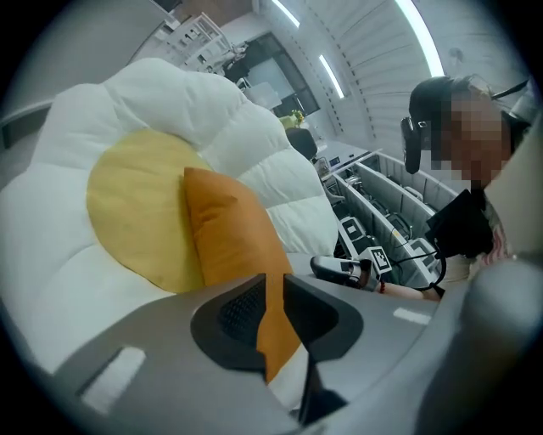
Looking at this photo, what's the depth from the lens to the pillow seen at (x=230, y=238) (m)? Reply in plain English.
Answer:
The camera sees the pillow seen at (x=230, y=238) at a depth of 0.174 m.
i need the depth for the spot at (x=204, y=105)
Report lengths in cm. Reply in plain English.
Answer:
The spot at (x=204, y=105) sits 26.4 cm from the camera.
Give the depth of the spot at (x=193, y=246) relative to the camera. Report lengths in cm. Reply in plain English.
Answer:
In camera coordinates, the spot at (x=193, y=246) has a depth of 18.5 cm.
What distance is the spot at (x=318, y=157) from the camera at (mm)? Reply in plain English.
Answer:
The camera is separated from the spot at (x=318, y=157) by 4545 mm.
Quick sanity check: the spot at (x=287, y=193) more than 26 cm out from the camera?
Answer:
yes
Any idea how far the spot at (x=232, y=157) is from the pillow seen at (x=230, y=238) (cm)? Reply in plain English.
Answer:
Measured point to point, the spot at (x=232, y=157) and the pillow seen at (x=230, y=238) are 30.8 cm apart.
